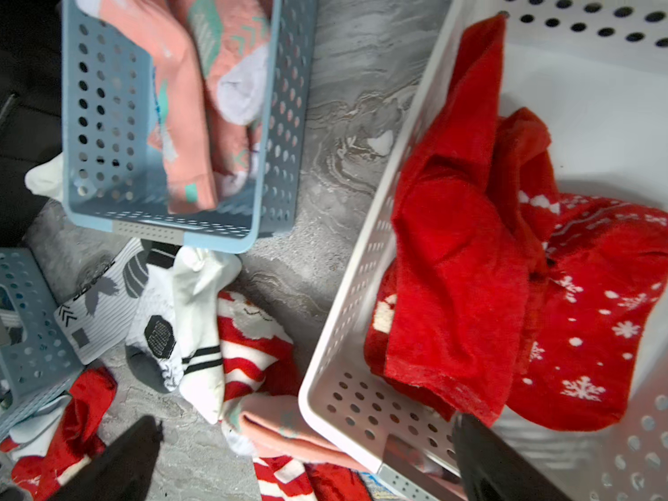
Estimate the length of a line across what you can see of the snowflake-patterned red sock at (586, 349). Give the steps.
Actual size ≈ 15.0 cm
Opposite edges: (566, 430), (623, 202)
Size in the image = √((623 − 566)² + (430 − 202)²) = 235 px
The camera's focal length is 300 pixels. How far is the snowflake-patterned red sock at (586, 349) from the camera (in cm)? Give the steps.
Depth = focal length × actual size ÷ size in the image = 300 × 15.0 ÷ 235 = 19.1 cm
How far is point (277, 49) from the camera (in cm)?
20.8
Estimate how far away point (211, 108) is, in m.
0.252
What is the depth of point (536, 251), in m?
0.171
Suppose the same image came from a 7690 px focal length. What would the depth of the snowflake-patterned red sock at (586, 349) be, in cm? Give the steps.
Depth = focal length × actual size ÷ size in the image = 7690 × 15.0 ÷ 235 = 490.9 cm
